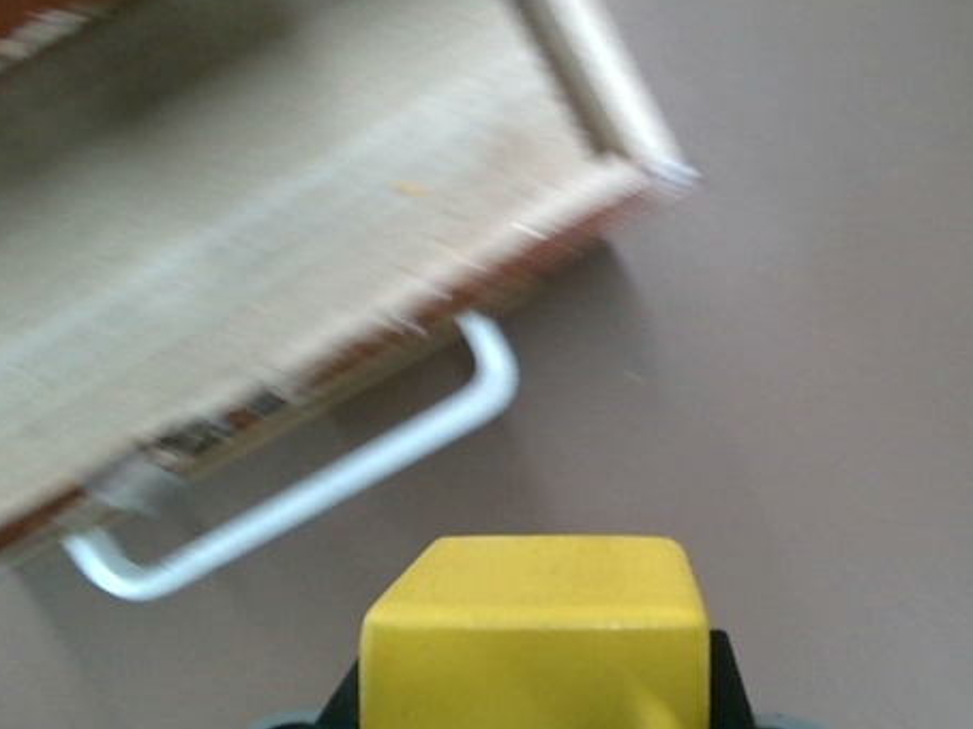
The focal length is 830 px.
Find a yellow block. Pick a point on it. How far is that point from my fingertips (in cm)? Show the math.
Where the fingertips would meet: pixel (557, 674), depth ~ 16.4 cm
Yellow block: pixel (532, 667), depth ~ 11.4 cm
Ahead = object depth - fingertip depth = 11.4 - 16.4 = -5.0 cm
Right of the fingertips ~ 0.0 cm
Down from the fingertips ~ -1.9 cm
Total distance = sqrt(ahead**2 + right**2 + down**2) = sqrt((-5.0)**2 + 0.0**2 + (-1.9)**2) = 5.3 cm
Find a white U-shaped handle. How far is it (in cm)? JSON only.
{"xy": [131, 582], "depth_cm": 28.7}
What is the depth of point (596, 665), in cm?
11.4
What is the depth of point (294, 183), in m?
0.30
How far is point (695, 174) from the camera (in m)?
0.42
